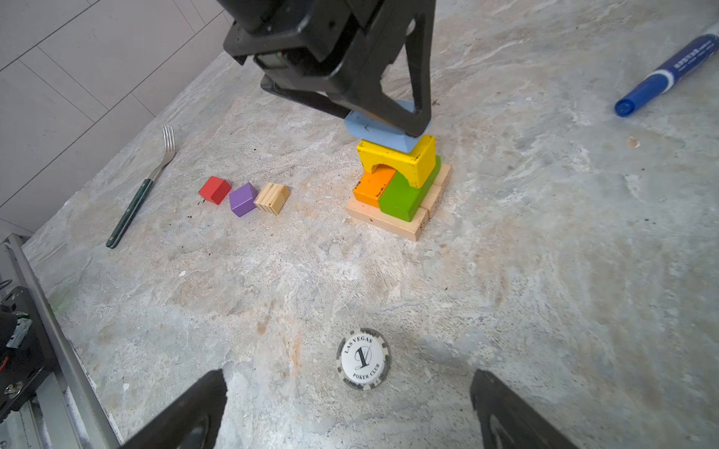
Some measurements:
Q1. To grab the blue marker pen located at (625, 106), do I steer left or right? Use a full sentence.
A1. Measured against the claw, the blue marker pen located at (625, 106) lies right.

Q2. you need to point at the blue marker pen located at (625, 106) - up or down in your camera picture? Use a full sentence.
A2. In the camera picture, the jaws need to travel toward the blue marker pen located at (625, 106) by going up.

Q3. How far must the end effector move forward until its tips are level with the red cube located at (215, 189), in centimetres? Round it. Use a full sentence.
A3. Measured along the approach axis, the fingertips are short of the red cube located at (215, 189) by 26 cm.

Q4. Horizontal alignment with the poker chip located at (363, 351) requires moving which way, left or right? Use a full sentence.
A4. To line up with the poker chip located at (363, 351), the gripper must shift right.

Q5. For this image, determine the depth of the poker chip located at (363, 351). Report lengths in centimetres. Round it. Use a full sentence.
A5. The camera sees the poker chip located at (363, 351) at a depth of 19 cm.

Q6. Is 30 cm more than the distance from the fingertips to the blue block located at (370, 130)? Yes or no?
A6. yes

